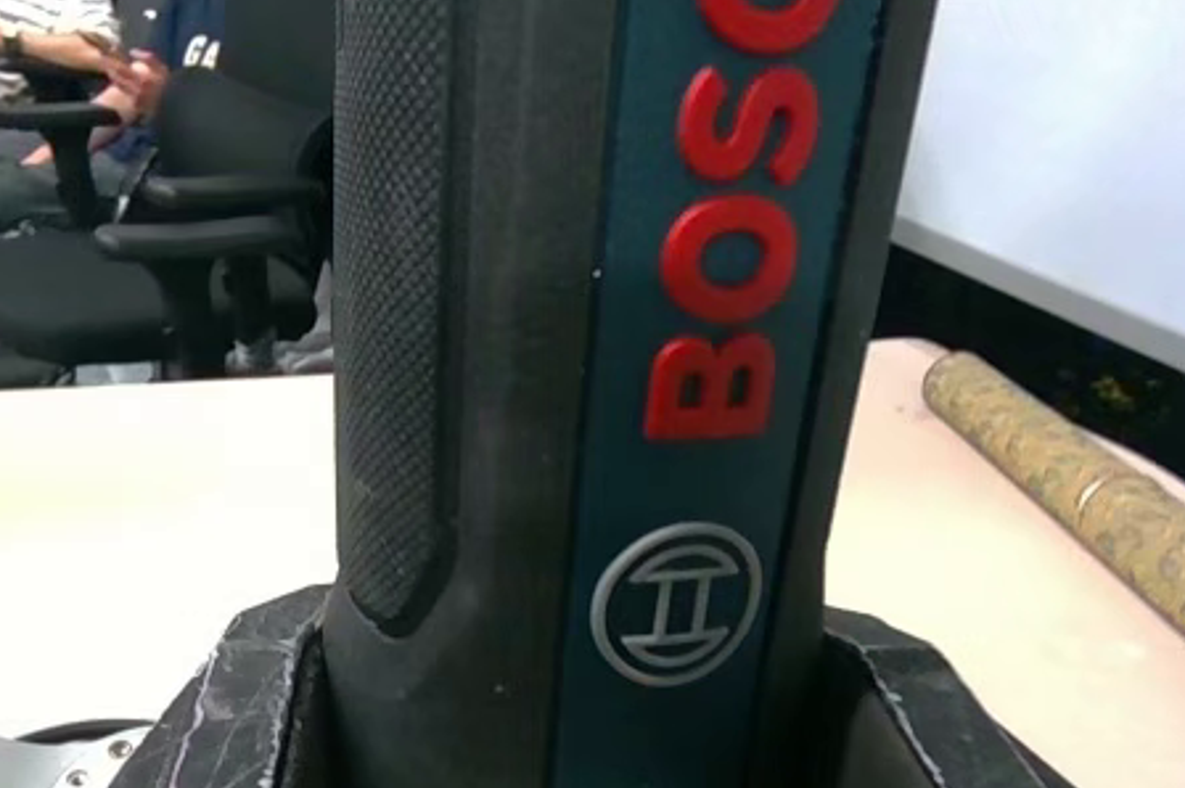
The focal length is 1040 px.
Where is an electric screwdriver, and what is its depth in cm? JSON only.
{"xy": [628, 91], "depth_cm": 5.6}
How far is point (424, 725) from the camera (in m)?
0.070
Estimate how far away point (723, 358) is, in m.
0.061
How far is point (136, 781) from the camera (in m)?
0.065
